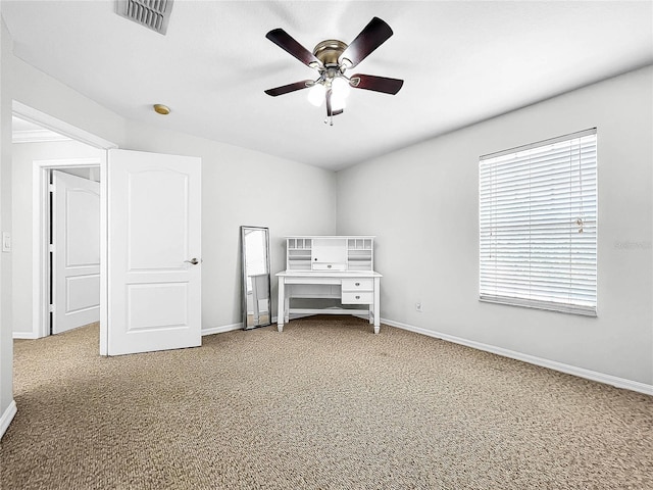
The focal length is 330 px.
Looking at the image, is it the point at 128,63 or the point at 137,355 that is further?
the point at 137,355

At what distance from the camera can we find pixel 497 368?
116 inches

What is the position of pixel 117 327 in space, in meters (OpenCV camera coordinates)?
(-2.10, 0.83, 3.27)

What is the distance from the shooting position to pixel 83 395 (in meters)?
2.39

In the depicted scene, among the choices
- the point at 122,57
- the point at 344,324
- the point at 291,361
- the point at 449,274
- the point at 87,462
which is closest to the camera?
the point at 87,462

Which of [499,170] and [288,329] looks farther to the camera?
[288,329]

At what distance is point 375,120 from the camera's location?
3.46 m

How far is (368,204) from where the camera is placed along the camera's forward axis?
4.93m

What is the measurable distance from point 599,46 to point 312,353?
337cm

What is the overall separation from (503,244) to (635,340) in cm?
126

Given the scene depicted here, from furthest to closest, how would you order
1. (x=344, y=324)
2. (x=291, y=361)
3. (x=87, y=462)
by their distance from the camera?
(x=344, y=324) > (x=291, y=361) > (x=87, y=462)

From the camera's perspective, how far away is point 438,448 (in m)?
1.78

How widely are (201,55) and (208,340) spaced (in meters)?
2.93

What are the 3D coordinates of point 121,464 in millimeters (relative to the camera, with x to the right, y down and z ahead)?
(-1025, 1102, 1630)

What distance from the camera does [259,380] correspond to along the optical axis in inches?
106

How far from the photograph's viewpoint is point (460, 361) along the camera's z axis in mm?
3115

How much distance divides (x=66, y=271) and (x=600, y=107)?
6.00 metres

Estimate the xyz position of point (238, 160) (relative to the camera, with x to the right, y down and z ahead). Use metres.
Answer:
(-1.20, -1.14, 4.41)

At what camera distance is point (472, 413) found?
2.15 metres

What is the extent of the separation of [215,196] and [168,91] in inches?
60.5

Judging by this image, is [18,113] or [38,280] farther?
[38,280]

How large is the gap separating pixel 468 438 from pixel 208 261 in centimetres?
335

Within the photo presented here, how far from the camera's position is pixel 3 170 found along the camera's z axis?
2.00 meters
